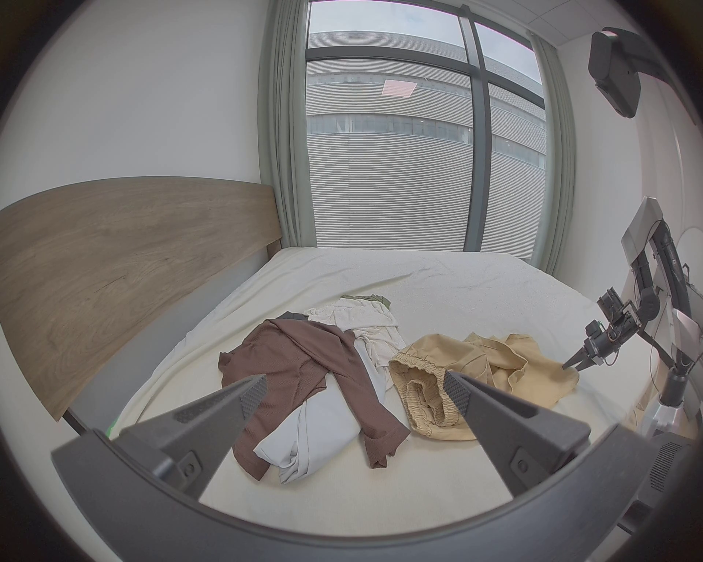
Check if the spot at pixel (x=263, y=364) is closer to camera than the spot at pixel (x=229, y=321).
yep
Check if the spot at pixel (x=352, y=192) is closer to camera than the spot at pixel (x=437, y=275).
nope
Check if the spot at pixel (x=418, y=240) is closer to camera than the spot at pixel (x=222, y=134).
nope
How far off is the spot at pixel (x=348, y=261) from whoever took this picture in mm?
1099 mm
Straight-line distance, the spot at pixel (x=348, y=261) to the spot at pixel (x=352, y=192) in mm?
648 mm
